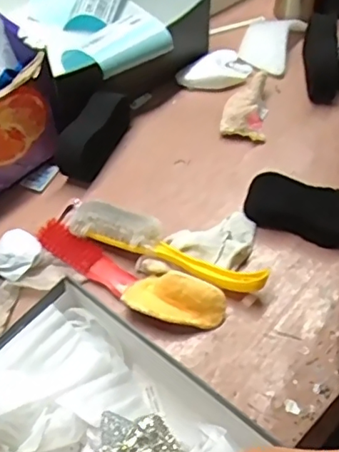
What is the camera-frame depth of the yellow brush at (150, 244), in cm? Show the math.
Edge pixels: (72, 210), (265, 282)
True size parallel to the image plane ~ 23.3 cm
Size in pixels = sqrt((265 - 72)**2 + (282 - 210)**2) = 206 px
Focal length ~ 540 px
Distance from the camera = focal length * true size / size in pixels = 540 * 23.3 / 206 = 61.1 cm
